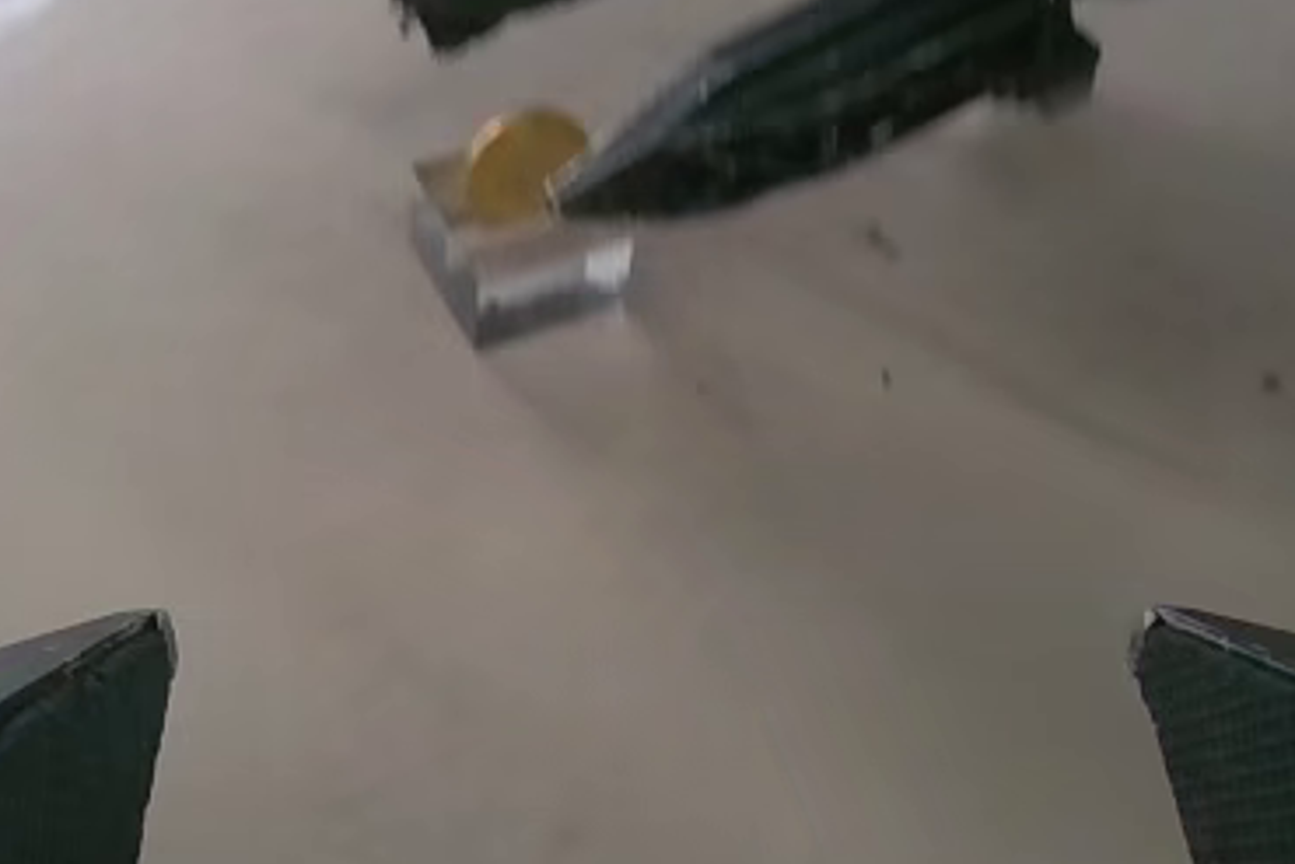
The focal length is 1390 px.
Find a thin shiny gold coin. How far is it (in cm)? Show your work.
Position in the image: (533, 145)
Edges: (481, 221), (552, 108)
Size in the image = sqrt((552 - 481)^2 + (221 - 108)^2) = 133 px
Physical size: about 2.3 cm
Depth = focal length * physical size / size in the image = 1390 * 2.3 / 133 = 24.0 cm
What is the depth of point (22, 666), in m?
0.082
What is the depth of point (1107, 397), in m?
0.235
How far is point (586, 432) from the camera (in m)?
0.223
